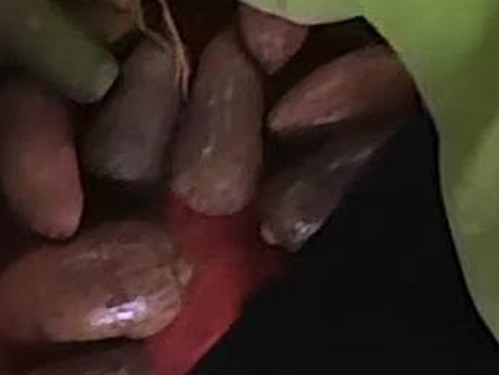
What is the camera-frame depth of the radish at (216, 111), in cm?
83.9
